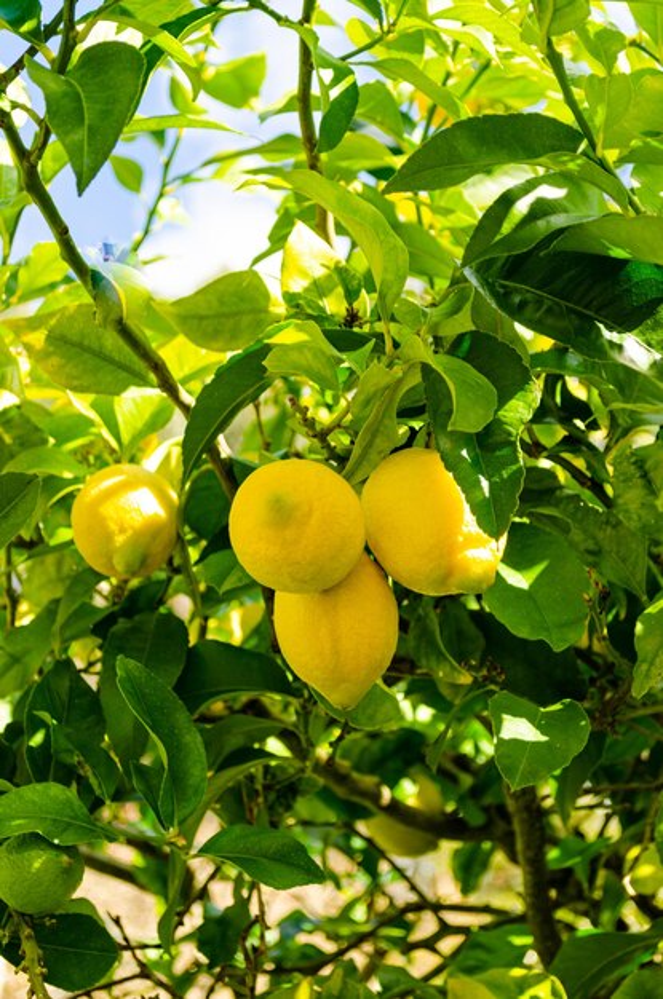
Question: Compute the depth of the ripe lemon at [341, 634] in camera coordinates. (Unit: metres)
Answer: I'd say 0.943 m.

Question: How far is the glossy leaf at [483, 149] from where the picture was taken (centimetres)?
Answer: 100.4 cm, roughly.

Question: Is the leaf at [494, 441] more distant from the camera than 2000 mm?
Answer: Nope.

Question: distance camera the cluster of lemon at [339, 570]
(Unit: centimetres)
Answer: Roughly 92.7 cm from the viewpoint.

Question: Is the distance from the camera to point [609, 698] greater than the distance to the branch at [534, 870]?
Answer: Nope.

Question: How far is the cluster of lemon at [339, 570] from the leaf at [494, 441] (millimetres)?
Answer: 98 mm

